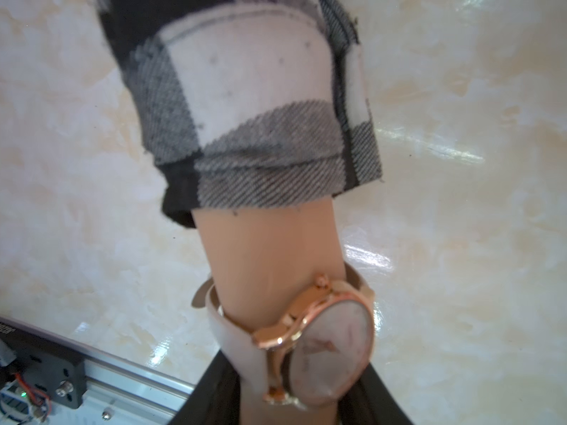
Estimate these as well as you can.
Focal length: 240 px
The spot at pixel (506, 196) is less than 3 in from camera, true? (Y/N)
N.

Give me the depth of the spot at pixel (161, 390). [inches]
About 9.4 in.

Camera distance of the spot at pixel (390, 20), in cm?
About 11.5 cm.

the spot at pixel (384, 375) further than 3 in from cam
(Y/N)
Y.

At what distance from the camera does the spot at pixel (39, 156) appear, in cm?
About 17.2 cm.

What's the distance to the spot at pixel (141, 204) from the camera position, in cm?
About 17.1 cm.

